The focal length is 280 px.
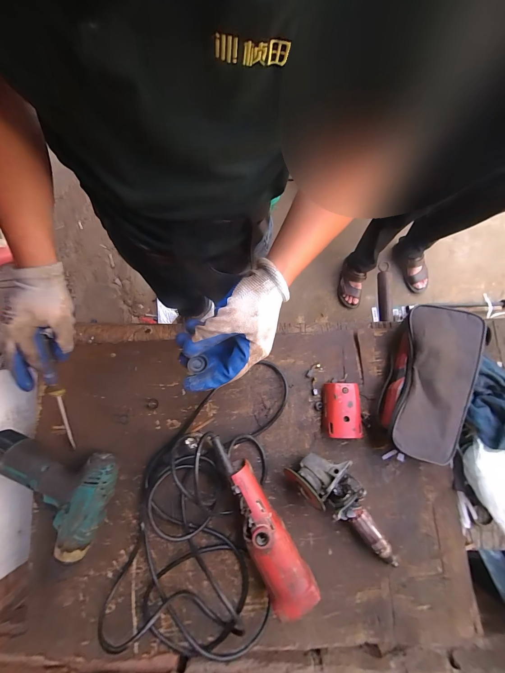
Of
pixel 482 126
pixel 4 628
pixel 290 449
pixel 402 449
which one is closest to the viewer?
pixel 402 449

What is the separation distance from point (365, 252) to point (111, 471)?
45.46 inches

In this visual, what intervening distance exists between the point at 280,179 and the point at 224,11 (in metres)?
0.227

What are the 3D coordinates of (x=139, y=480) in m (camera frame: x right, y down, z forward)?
(-0.182, 0.232, 0.450)

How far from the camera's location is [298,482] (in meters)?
0.403

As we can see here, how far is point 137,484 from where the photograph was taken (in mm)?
448

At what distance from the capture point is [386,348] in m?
0.489

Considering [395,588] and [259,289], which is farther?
[395,588]

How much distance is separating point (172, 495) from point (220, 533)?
0.095m

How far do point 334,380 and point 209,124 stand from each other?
39.1 cm

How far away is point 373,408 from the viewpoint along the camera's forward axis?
0.465m

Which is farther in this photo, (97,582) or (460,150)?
(460,150)

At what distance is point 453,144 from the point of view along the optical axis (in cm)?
75.6

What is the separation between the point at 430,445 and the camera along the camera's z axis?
40.0cm

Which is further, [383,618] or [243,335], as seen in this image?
[383,618]

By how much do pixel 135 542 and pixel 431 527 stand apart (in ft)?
1.502

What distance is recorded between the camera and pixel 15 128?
32.7 cm

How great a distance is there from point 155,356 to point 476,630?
64.3 centimetres

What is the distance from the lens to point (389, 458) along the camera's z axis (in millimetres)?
453

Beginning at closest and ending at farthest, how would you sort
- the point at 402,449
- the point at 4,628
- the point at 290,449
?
1. the point at 402,449
2. the point at 290,449
3. the point at 4,628

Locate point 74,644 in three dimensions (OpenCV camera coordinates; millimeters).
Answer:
(-265, 458, 415)

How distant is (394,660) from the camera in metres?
0.488

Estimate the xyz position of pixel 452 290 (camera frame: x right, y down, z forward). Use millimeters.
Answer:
(949, -217, 1326)
